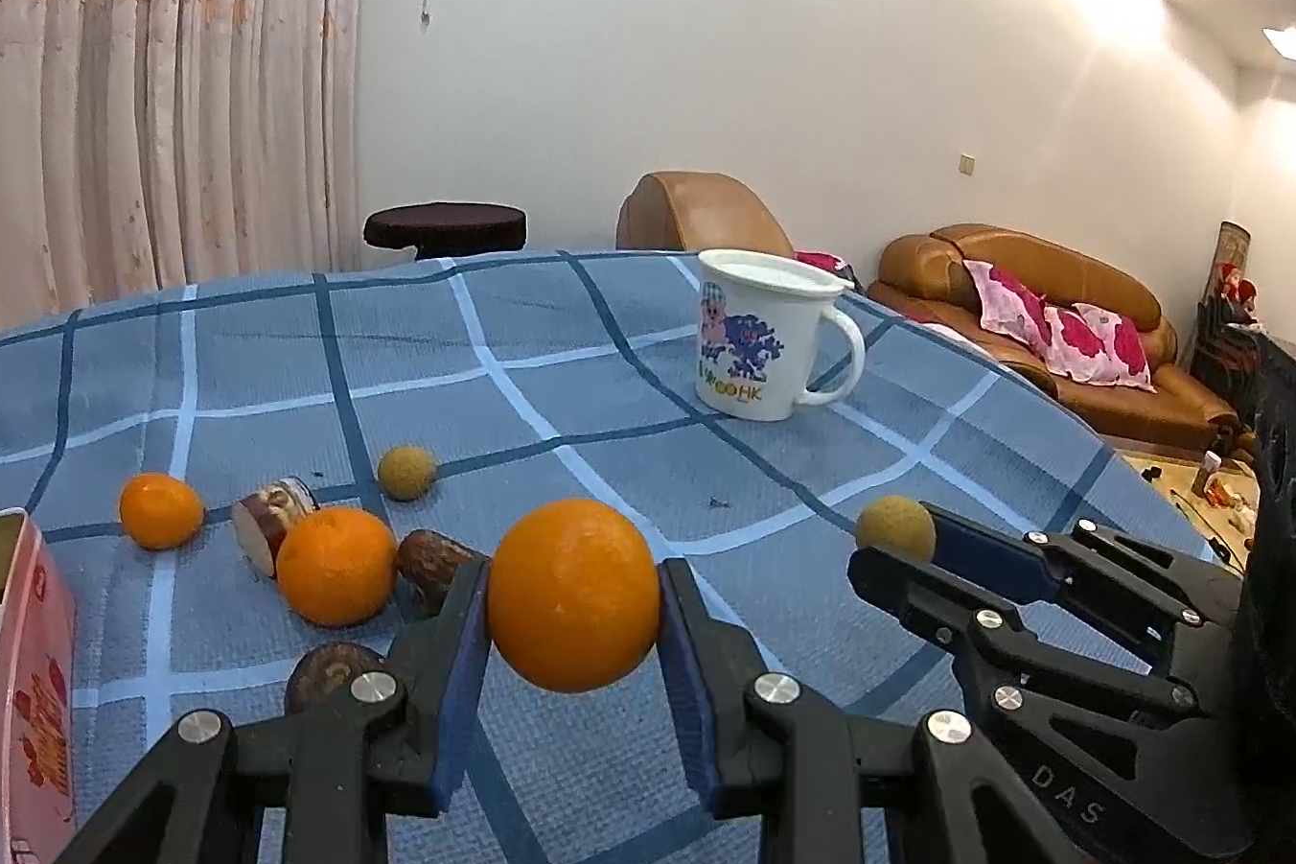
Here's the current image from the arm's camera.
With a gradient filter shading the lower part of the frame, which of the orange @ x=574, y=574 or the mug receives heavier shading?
the orange
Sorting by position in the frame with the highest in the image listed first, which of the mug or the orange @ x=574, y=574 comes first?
the mug
